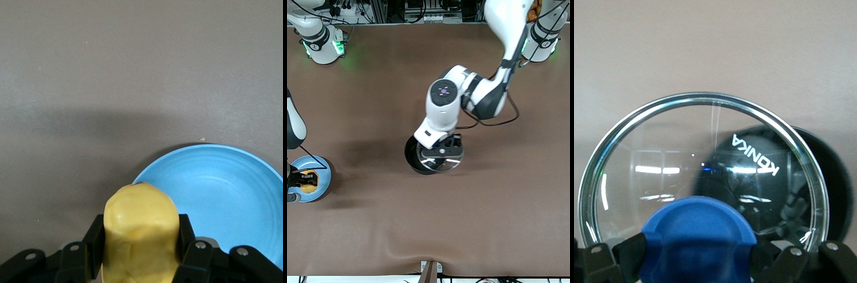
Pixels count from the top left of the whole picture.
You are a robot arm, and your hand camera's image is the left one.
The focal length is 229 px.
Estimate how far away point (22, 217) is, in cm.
28.5
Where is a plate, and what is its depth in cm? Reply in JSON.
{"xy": [238, 200], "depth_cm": 25.5}
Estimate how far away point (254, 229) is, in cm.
25.5
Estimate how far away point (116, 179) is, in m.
0.270
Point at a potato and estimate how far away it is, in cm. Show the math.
Location: (140, 233)
Endpoints: (105, 232), (178, 232)
Size in the image = 178 - 105 = 73 px
Real size: about 4.2 cm
Depth = focal length * real size / size in the image = 229 * 4.2 / 73 = 13.2 cm
